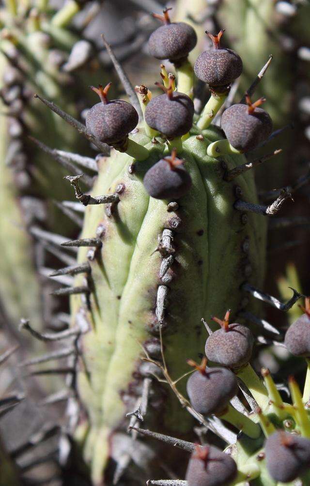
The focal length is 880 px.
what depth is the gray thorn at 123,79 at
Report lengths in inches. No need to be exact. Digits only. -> 5
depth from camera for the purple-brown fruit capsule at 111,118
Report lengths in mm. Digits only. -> 112
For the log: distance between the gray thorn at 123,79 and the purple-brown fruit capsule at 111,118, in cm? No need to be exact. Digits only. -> 3
